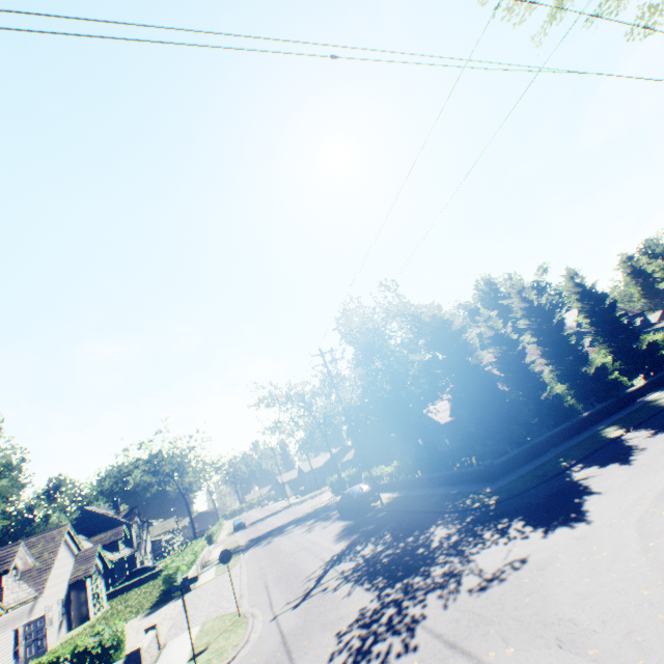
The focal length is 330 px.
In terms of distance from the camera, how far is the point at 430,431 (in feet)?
118

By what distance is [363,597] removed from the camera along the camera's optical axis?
389 inches

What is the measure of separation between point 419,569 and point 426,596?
1870 mm

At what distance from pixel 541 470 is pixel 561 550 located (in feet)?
26.3

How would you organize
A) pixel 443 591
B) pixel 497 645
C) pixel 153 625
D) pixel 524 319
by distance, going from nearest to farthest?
1. pixel 497 645
2. pixel 443 591
3. pixel 153 625
4. pixel 524 319

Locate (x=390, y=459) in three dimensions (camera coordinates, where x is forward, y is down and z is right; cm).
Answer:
(4775, 1828, 843)

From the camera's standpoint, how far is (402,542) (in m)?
13.5

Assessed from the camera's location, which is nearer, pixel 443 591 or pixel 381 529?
pixel 443 591

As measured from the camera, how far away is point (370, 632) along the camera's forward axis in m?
7.83

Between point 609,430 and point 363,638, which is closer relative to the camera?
point 363,638

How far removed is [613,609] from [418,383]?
60.7 ft

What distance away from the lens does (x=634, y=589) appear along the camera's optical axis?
5688 mm

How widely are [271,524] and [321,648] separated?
38.3 metres

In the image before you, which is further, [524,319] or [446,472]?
[524,319]

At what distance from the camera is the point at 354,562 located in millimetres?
13406

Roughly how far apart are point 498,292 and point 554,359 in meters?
57.3

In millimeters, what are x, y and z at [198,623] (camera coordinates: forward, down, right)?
(14000, 12272, -5622)

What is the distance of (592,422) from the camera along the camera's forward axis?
64.5ft

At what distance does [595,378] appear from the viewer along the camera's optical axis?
72.2ft

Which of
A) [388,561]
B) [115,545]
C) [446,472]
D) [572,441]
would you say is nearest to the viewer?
[388,561]

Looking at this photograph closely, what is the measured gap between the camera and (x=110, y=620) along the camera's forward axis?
22.5 meters

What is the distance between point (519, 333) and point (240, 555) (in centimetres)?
6294

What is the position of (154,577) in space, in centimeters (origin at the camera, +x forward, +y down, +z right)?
(3659, 2705, -1961)
